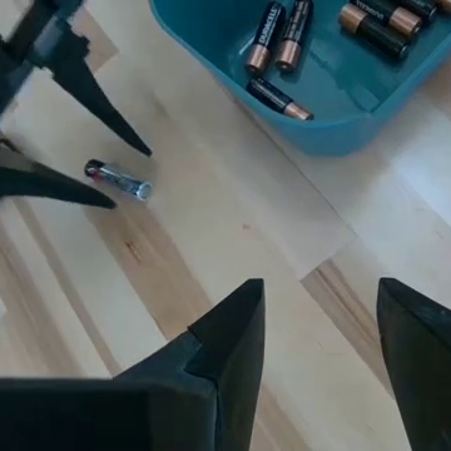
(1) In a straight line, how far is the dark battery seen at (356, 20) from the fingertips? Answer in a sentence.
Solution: Right now, the dark battery seen at (356, 20) is 0.212 meters from the gripper tips.
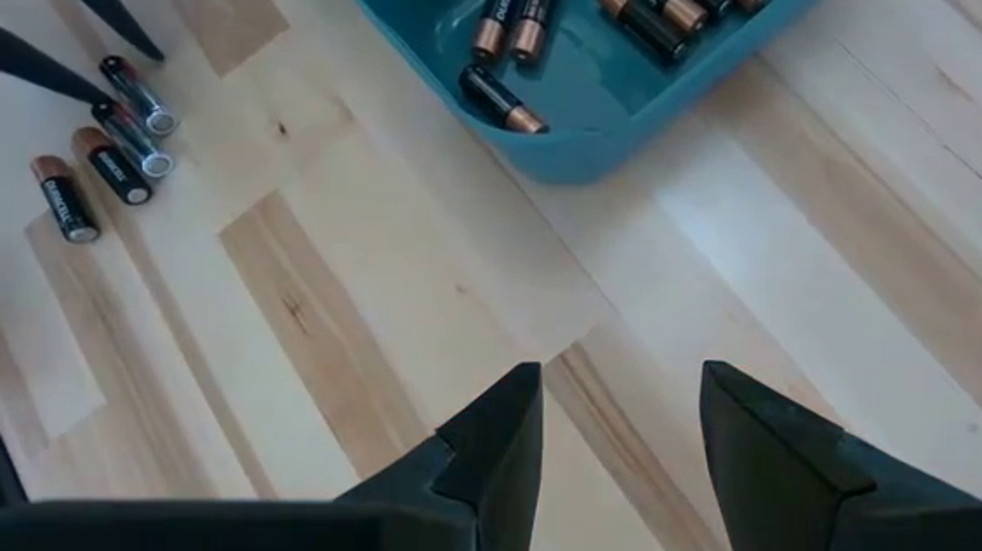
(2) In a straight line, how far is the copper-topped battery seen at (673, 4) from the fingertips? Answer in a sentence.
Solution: Right now, the copper-topped battery seen at (673, 4) is 0.205 meters from the gripper tips.
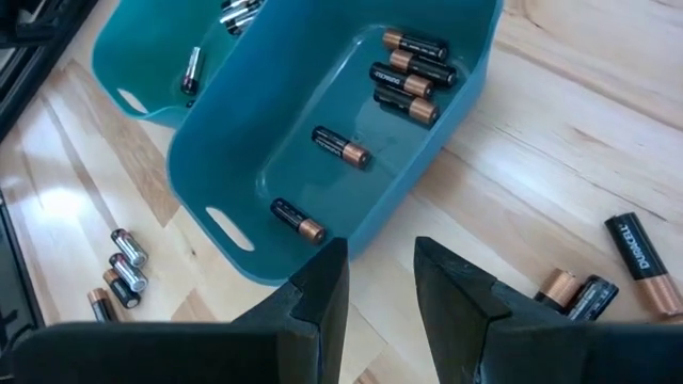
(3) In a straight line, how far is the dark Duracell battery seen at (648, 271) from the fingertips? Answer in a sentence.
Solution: Right now, the dark Duracell battery seen at (648, 271) is 0.146 meters from the gripper tips.
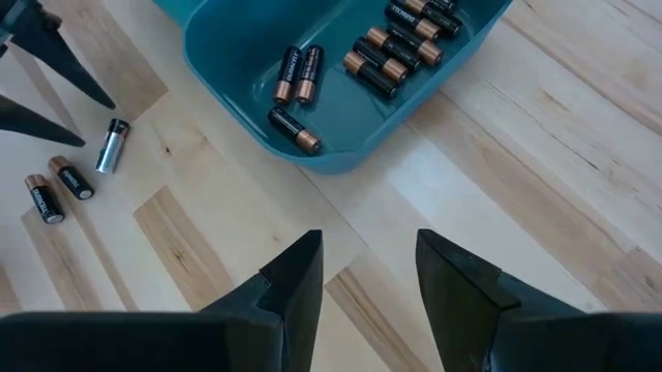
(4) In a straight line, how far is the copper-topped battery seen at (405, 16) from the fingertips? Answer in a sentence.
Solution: Right now, the copper-topped battery seen at (405, 16) is 0.222 meters from the gripper tips.
